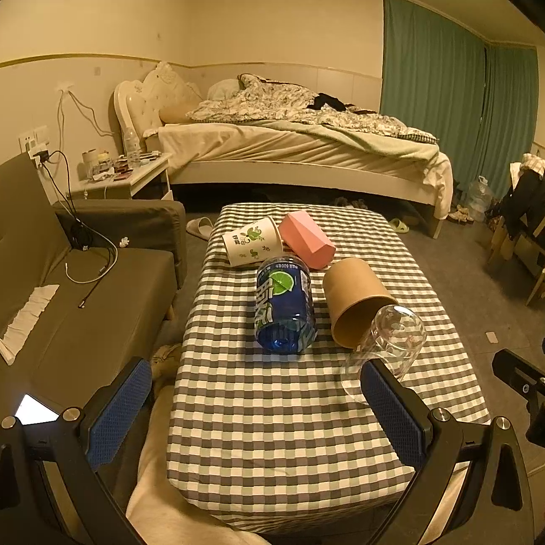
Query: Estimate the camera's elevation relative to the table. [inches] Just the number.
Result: 9.9
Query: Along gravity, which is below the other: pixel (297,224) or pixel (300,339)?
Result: pixel (300,339)
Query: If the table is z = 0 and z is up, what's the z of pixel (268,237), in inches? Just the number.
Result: 2.1
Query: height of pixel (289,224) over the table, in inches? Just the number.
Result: 1.9
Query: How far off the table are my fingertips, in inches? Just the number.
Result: 5.4
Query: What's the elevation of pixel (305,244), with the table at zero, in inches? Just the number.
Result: 1.5
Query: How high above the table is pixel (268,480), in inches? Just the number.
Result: 0.0
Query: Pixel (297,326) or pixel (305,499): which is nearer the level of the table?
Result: pixel (305,499)
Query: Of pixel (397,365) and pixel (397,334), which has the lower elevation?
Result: pixel (397,365)
